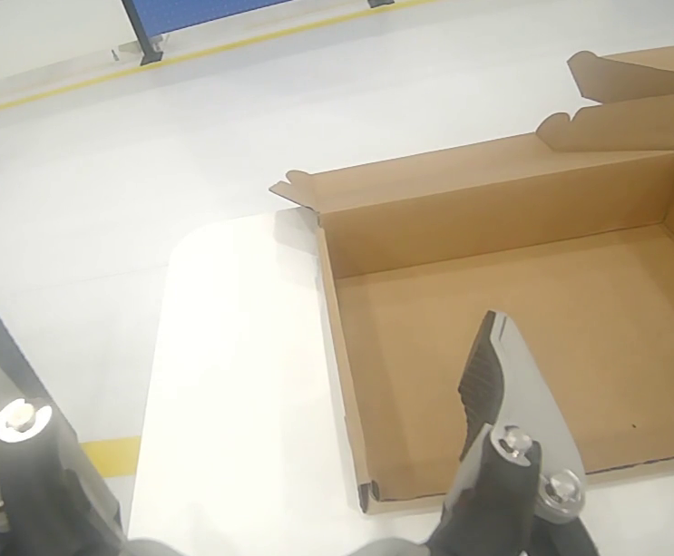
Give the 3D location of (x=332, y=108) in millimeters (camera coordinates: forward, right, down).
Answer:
(2049, -23, -783)

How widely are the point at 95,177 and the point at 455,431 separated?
2099 mm

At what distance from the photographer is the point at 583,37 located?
7.238 feet

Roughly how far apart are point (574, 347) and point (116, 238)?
1663mm

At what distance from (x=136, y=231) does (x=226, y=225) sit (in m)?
1.332

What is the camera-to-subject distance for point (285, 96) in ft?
7.174

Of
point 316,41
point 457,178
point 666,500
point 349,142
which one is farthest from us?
point 316,41

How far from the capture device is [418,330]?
0.370 m

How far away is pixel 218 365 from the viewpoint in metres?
0.366

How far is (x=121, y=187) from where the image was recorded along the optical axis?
1839 millimetres

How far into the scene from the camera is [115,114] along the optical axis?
2300 mm

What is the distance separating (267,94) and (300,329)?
2.108 meters

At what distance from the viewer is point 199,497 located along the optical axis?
295 mm

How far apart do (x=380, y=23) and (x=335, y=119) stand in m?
1.031

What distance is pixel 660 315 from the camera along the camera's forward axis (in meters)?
0.361

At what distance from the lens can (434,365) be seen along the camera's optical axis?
1.138 feet

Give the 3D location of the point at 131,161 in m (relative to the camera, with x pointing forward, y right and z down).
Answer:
(1.965, -0.973, -0.557)

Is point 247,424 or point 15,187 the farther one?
point 15,187

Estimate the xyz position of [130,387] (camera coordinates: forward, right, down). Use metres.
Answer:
(1.184, -0.601, 0.320)

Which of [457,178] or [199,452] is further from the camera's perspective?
[457,178]

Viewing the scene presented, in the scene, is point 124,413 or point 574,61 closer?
point 574,61

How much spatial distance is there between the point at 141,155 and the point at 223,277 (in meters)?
1.863

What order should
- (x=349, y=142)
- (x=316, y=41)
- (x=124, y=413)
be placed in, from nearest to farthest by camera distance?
(x=124, y=413) → (x=349, y=142) → (x=316, y=41)
